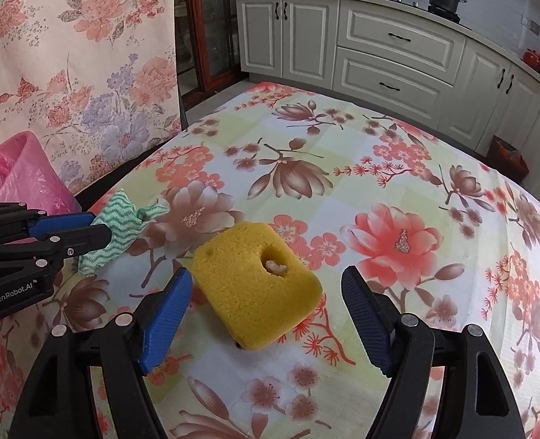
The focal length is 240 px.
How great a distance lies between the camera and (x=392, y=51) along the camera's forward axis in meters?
0.99

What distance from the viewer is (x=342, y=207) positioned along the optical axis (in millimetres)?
188

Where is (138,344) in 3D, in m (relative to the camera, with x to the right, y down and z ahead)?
(-0.043, 0.042, 0.065)

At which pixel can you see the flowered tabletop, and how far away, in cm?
(404, 193), 19.5 cm

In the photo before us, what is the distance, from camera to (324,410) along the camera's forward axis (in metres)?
0.10

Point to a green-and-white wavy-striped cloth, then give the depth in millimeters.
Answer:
(119, 231), 154 millimeters

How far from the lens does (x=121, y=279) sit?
0.15 meters

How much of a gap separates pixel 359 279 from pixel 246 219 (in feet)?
0.34

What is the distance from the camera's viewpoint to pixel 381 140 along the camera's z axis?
0.24 metres

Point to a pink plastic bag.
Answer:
(23, 182)

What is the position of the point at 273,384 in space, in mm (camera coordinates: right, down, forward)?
(2, 93, 115)

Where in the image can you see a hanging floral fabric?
(67, 47)

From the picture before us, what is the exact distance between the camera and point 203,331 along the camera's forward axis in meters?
0.13

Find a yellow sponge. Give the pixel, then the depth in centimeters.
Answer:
(255, 291), 11.8 centimeters

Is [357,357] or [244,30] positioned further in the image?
[244,30]

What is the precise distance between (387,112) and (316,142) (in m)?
1.38

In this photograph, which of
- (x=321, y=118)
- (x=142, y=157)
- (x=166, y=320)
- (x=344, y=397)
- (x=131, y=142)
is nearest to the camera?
(x=166, y=320)

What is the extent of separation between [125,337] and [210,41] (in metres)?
2.05

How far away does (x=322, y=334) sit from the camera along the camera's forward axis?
0.432ft

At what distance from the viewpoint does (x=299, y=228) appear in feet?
0.58

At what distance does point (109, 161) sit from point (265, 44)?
1480mm

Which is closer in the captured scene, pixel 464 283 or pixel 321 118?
pixel 464 283
